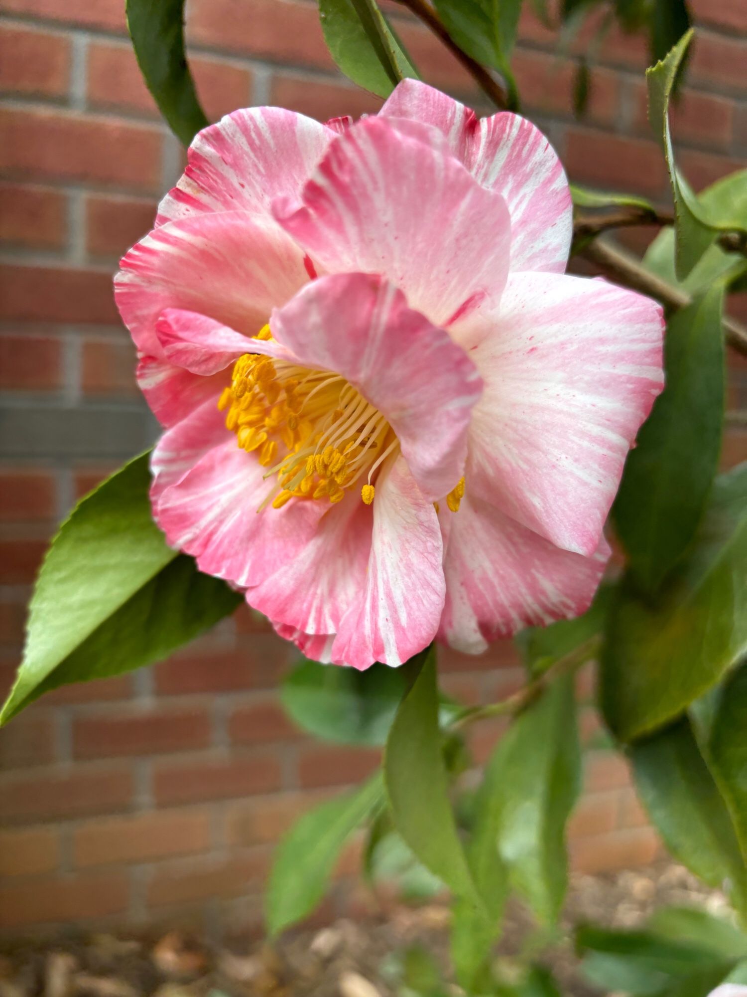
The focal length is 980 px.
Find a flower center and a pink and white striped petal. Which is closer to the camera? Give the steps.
Flower center: at (306, 428), depth ≈ 18.8 cm
Pink and white striped petal: at (561, 401), depth ≈ 15.8 cm
Compare the depths: 15.8 < 18.8
Closer: pink and white striped petal
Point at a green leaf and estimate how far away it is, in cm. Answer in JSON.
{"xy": [672, 451], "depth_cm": 21.3}
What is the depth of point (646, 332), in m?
0.154
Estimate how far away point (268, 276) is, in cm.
16.8
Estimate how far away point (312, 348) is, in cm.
14.7
